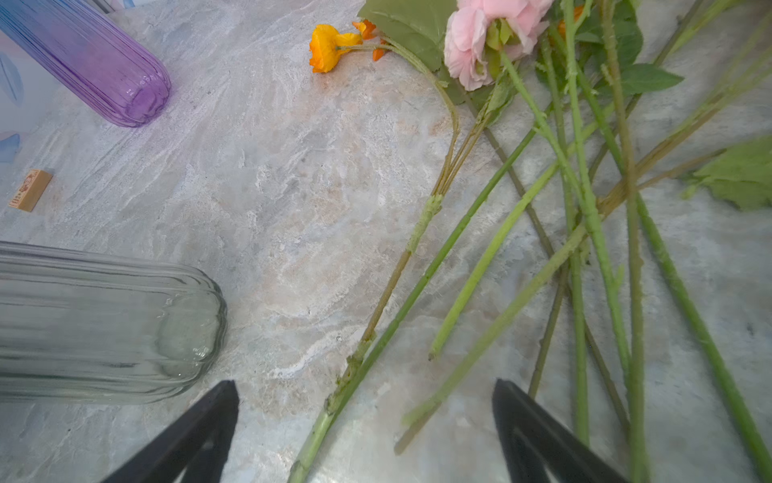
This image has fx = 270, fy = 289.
1. Need the vertical delta between the gripper's pointing axis and the green stem located at (505, 228) in end-effector coordinates. Reply in plain English.
Viewed through the wrist-mounted camera, the green stem located at (505, 228) is displaced vertically from the gripper's boresight by 0.7 centimeters up.
2. What is the distance between the camera and the green stem located at (505, 228)? Reply in plain English.
From the lens, the green stem located at (505, 228) is about 19.8 centimeters away.
3. How far to the side of the end effector does the green stem located at (505, 228) lie? Reply in plain English.
I need to move sideways to line up with the green stem located at (505, 228), and the move is 9.8 centimeters to the right.
